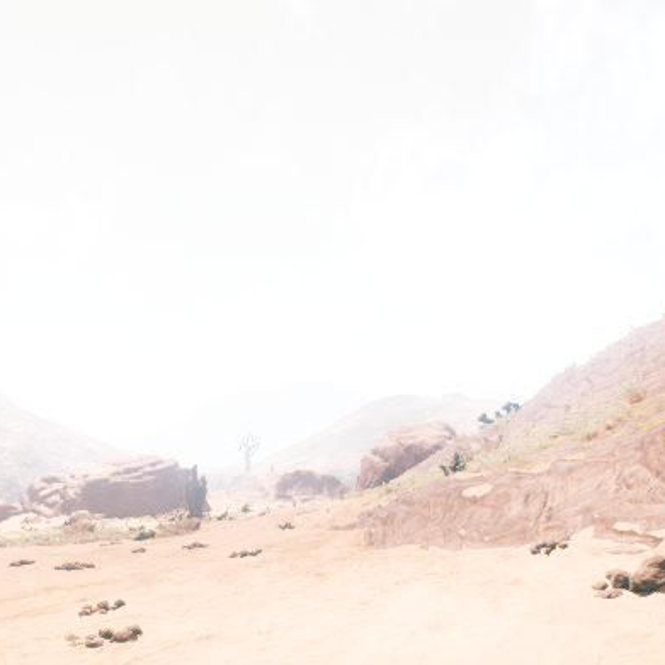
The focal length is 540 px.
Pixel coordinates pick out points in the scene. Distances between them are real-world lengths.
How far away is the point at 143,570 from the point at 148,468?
35.4 m

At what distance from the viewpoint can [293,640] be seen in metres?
4.35

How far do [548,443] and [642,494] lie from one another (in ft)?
10.4

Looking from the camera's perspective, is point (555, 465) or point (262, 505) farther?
point (262, 505)

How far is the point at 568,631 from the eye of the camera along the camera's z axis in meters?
3.99

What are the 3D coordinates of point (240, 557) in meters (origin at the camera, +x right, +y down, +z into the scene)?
(-1.66, 4.02, 9.17)

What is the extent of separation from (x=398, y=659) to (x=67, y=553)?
11.0 m

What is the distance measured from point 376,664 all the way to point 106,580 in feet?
18.7

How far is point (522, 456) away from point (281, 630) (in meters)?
6.50

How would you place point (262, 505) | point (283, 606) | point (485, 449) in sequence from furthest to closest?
point (262, 505) → point (485, 449) → point (283, 606)

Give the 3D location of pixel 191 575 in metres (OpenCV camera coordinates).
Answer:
(-2.15, 3.70, 7.69)

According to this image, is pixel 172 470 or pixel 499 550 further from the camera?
pixel 172 470

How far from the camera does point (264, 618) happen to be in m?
5.12

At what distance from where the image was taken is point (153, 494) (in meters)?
39.6

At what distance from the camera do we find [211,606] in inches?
226

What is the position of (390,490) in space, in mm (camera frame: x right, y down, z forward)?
(1225, 3625, 12182)

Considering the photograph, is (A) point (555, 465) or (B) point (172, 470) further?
(B) point (172, 470)

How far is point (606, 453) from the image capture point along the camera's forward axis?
8.01 meters

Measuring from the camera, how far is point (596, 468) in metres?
7.80

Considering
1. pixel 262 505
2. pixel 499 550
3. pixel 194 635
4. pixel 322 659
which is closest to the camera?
pixel 322 659

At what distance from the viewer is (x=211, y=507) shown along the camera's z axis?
1860 inches

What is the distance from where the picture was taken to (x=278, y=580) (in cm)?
706

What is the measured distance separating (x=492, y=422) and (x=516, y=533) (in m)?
11.3
